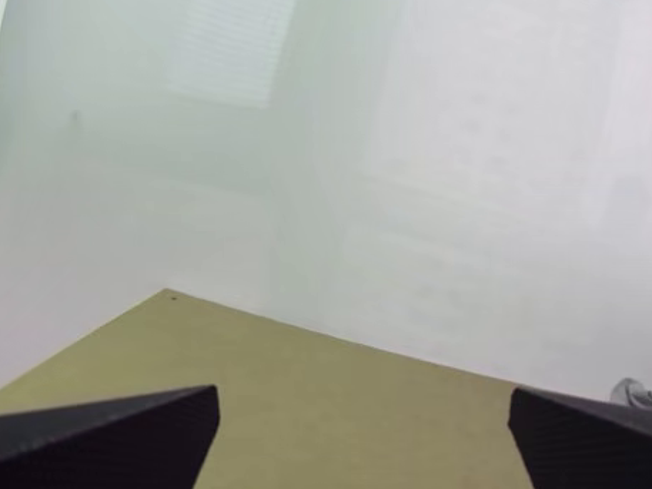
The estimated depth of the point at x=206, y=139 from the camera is 0.574 meters.
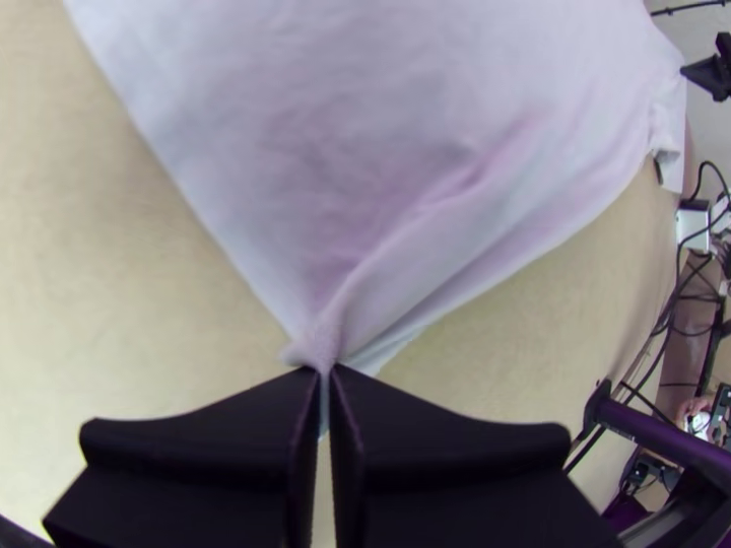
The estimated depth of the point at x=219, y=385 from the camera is 0.127 meters.
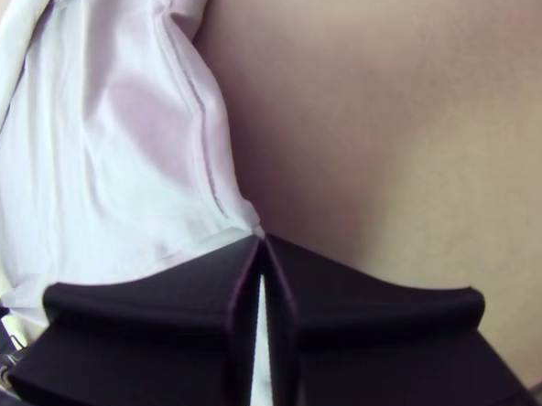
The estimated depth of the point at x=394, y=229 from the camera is 0.144 meters.
